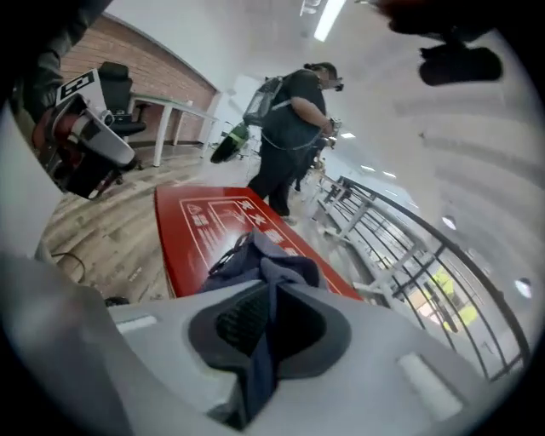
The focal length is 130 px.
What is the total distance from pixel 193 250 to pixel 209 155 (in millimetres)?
3019

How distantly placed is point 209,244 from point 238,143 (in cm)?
96.8

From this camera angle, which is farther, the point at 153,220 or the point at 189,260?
the point at 153,220

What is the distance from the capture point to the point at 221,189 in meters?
0.232

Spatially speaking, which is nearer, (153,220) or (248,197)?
(248,197)

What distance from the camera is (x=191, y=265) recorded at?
0.105m

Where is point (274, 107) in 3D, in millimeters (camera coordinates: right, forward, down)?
(13, 685, -716)

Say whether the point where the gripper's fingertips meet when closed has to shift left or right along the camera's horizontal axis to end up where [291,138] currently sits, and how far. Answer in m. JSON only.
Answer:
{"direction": "right", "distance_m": 0.131}

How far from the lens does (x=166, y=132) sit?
1.703 meters

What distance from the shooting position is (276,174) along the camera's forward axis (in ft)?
3.091

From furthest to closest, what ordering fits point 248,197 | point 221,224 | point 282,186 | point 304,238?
point 304,238 > point 282,186 > point 248,197 > point 221,224

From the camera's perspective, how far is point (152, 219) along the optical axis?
66.4 cm

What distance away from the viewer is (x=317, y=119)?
0.664 m

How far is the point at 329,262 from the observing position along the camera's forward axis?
128.3 cm

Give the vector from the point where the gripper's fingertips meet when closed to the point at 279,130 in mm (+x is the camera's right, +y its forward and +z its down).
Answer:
(53, 628, -616)

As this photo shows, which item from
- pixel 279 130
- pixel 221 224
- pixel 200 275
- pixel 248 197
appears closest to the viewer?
pixel 200 275

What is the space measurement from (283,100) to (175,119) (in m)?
2.446

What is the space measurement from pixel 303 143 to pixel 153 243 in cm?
111.6

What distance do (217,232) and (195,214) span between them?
0.042m

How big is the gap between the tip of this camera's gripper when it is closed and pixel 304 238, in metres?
1.416

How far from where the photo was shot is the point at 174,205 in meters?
0.149

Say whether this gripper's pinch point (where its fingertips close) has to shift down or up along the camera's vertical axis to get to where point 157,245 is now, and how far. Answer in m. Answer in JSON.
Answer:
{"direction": "down", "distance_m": 0.100}

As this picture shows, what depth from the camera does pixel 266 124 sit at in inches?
29.40

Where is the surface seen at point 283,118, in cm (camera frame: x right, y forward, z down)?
(6.6, 69.2, -62.6)

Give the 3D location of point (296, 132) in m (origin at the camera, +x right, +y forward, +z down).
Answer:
(0.156, 0.735, -0.554)

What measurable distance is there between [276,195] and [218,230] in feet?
3.613

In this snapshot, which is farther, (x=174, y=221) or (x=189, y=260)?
(x=174, y=221)
